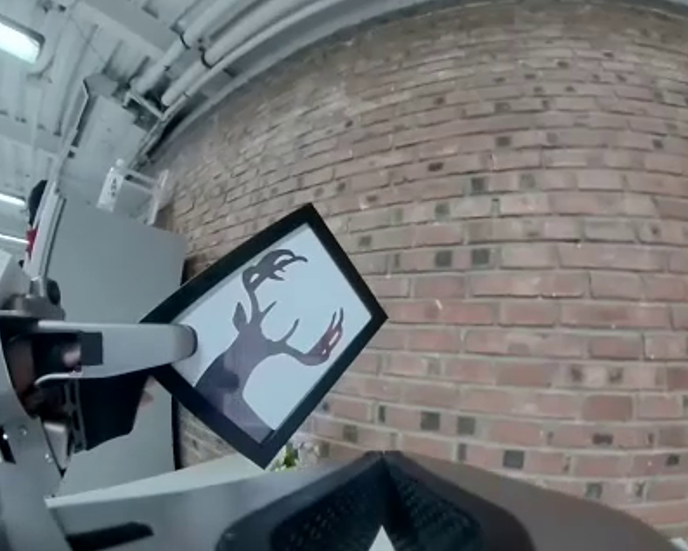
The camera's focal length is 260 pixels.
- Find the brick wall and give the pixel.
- <600, 234>
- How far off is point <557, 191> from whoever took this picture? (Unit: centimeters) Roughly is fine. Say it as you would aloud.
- Forty-four centimetres
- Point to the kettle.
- Not in view
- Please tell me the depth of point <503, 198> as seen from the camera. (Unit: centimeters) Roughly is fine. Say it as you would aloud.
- Fifty centimetres
